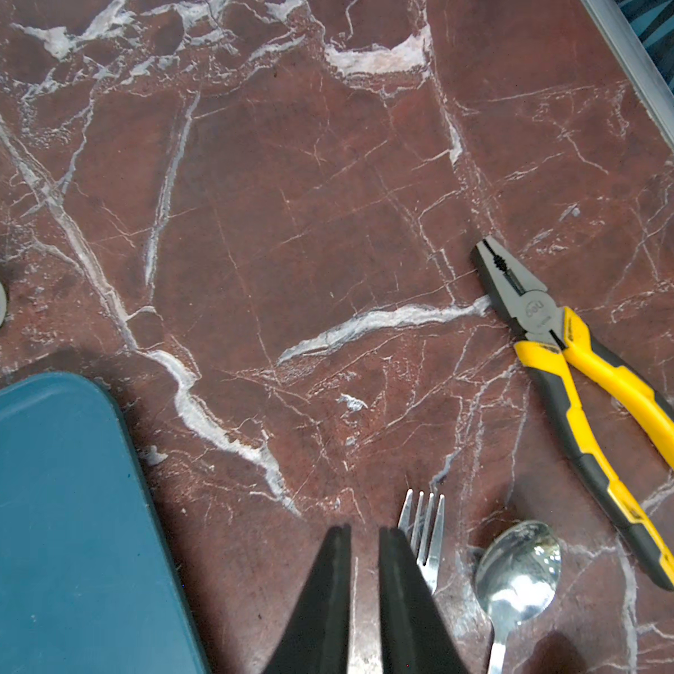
> How far vertically does the large steel spoon @ (x=518, y=572) sit from the gripper's forward line, in the gripper's own frame (mm)? No need to be exact. Spell it out.
Seventy-eight millimetres down
> Side of the large steel spoon @ (x=518, y=572) with respect to the end effector: left or right?
Right
